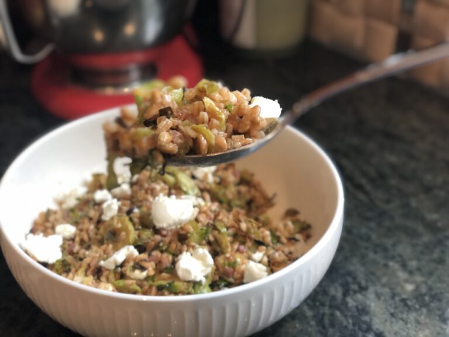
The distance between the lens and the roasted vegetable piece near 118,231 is 51.5 cm.
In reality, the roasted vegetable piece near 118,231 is 2.2 cm wide.
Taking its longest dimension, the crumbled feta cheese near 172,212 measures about 2.9 cm.
